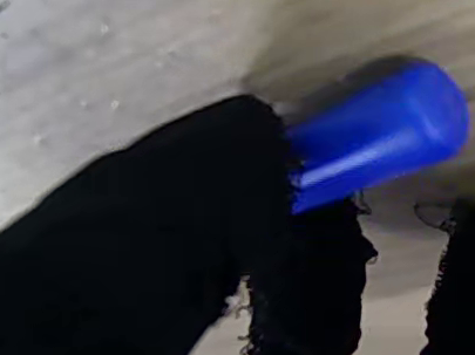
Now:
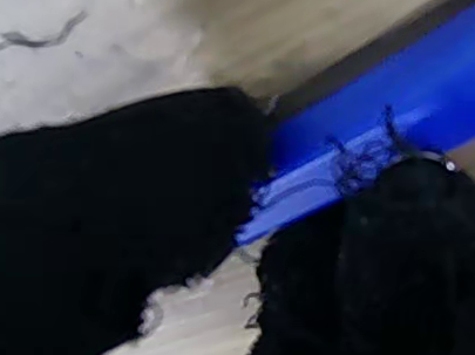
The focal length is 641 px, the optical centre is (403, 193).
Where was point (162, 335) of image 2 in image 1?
hidden
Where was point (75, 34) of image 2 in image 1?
out of view
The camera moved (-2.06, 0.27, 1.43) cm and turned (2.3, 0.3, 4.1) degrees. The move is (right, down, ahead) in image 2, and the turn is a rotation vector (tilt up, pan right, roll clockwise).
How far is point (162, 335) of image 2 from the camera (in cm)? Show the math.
Match in image 1: hidden, so can't triangulate
Depth ≈ 17.8 cm
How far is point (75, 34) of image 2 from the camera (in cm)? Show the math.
Match in image 1: out of view, so can't triangulate
Depth ≈ 8.3 cm
